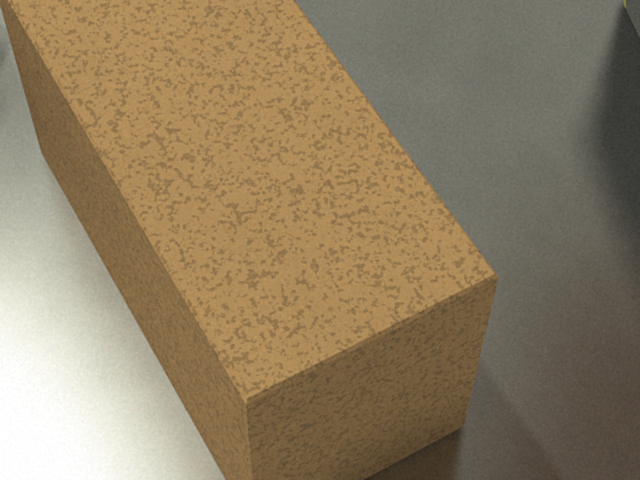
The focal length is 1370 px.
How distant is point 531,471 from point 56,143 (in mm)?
161

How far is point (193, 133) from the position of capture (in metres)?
0.33

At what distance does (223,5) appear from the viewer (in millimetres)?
353

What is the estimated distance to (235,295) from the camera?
30.8 centimetres

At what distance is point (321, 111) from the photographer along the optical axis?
335 millimetres

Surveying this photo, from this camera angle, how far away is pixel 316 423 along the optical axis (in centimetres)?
32.3

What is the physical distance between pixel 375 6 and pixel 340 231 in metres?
0.17

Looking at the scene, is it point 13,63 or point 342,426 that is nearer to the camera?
point 342,426

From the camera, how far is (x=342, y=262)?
12.30 inches

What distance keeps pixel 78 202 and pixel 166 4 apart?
0.245 ft

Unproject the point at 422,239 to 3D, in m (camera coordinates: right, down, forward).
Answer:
(0.024, 0.000, 0.316)

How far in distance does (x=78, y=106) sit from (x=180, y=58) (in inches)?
1.13

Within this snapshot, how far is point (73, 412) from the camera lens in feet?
1.26

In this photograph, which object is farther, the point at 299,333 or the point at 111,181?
the point at 111,181

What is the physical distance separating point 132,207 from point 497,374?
0.13 m

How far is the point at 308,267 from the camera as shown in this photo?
31.2 cm

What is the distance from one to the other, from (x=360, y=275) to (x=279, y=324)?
0.02 m

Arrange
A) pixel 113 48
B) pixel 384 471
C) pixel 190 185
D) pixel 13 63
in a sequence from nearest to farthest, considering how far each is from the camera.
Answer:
1. pixel 190 185
2. pixel 113 48
3. pixel 384 471
4. pixel 13 63

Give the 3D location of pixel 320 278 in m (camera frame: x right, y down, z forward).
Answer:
(0.000, 0.009, 0.310)

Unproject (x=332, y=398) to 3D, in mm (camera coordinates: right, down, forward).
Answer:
(3, 37, 317)

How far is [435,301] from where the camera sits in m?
0.31

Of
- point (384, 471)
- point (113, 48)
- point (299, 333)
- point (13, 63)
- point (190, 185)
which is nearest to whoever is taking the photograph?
point (299, 333)

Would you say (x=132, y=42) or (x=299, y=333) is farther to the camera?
(x=132, y=42)
